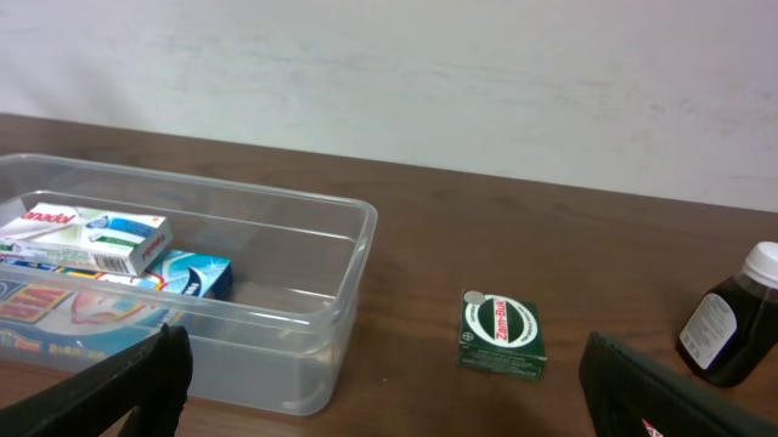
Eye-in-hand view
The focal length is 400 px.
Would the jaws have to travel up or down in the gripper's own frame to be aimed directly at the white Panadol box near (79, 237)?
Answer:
down
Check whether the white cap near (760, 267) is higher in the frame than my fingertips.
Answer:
yep
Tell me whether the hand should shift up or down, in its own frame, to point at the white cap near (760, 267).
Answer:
down
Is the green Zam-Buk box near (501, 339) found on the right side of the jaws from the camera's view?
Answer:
yep
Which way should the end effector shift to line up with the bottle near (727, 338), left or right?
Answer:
right
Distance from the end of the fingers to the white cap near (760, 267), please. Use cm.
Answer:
30.8
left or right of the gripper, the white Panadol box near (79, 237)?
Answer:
left
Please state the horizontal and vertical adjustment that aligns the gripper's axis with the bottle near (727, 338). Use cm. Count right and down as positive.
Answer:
[24.7, 12.7]
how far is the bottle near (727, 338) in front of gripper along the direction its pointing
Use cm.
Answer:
15.1
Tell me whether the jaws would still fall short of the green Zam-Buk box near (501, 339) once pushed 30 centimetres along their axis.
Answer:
nope
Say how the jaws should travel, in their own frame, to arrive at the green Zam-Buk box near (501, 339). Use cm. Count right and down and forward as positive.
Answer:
[8.5, 13.2, 15.6]
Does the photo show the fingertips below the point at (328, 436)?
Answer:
nope
